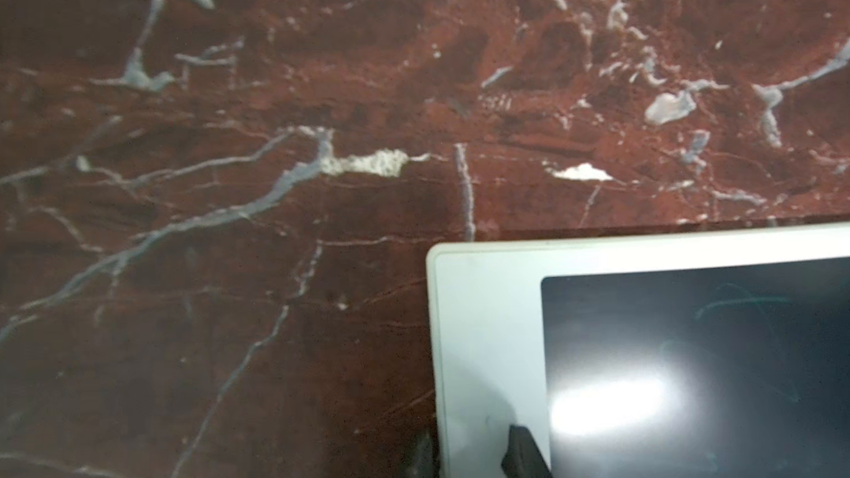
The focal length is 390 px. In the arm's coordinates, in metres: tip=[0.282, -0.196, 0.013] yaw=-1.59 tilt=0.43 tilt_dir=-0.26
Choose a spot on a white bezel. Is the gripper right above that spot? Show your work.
White bezel: pixel (490, 359)
Where the gripper would land: (468, 442)
Gap right in the image ≈ 0.005 m
Gap up in the image ≈ 0.020 m
Image right, in the arm's axes = (cos(yaw), sin(yaw)) = (cos(-1.59), sin(-1.59)) = (-0.019, -1.000)
Image up, in the arm's axes = (-sin(yaw), cos(yaw)) = (1.000, -0.019)
Move = gap right × image right + gap up × image up = 0.005 × (-0.019, -1.000) + 0.020 × (1.000, -0.019) = (0.020, -0.005) m
New position = tip + move = (0.282, -0.196) + (0.020, -0.005) = (0.302, -0.201) m
Distance to move = √(0.020² + (-0.005)²) = 0.021 m
Lined up (within 0.02 m)? 0.021 ≥ 0.02, so no
